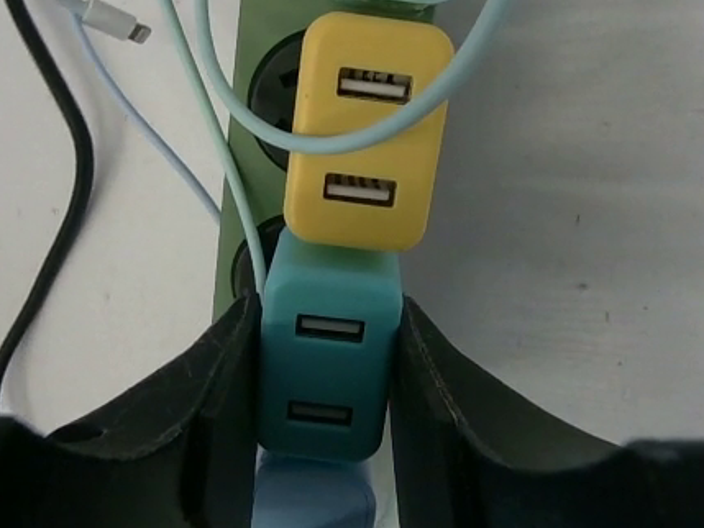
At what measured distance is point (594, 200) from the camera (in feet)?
0.60

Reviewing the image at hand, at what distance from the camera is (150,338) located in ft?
0.91

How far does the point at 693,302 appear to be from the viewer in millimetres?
181

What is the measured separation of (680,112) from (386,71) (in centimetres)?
9.5

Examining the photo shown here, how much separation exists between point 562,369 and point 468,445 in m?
0.15

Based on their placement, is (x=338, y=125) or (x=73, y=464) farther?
(x=338, y=125)

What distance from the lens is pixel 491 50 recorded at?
184 millimetres

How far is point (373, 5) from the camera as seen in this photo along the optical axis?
0.402 ft

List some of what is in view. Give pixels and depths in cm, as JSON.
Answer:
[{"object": "teal plug", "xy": [319, 376], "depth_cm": 13.0}, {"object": "yellow plug", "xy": [368, 154], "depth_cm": 12.3}]

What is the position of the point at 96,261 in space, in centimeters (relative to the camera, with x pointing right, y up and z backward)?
(-11.2, 0.1, -27.9)

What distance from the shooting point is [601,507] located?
0.139 ft

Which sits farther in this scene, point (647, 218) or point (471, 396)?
point (647, 218)

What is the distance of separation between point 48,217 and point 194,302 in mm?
85

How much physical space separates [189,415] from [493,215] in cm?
13.7

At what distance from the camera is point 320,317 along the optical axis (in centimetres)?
12.7

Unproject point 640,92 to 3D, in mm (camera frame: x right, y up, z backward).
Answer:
(77, 46, -171)

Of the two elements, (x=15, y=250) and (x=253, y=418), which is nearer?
(x=253, y=418)

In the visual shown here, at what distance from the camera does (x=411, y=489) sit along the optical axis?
0.377 feet
